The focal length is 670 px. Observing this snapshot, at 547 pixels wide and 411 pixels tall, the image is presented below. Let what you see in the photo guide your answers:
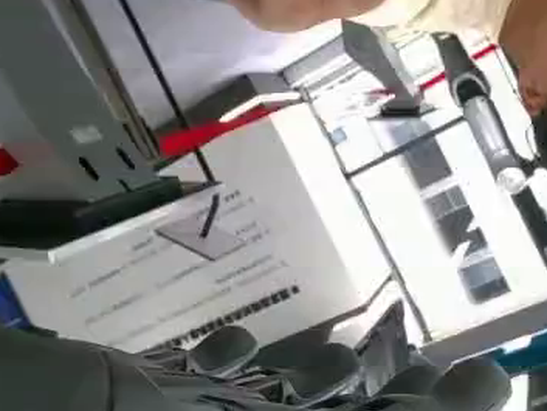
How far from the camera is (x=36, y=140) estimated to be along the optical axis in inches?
44.74

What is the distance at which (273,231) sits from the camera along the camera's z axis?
5542 mm

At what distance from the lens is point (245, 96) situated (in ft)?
17.529

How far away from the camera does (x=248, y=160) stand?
18.243 feet
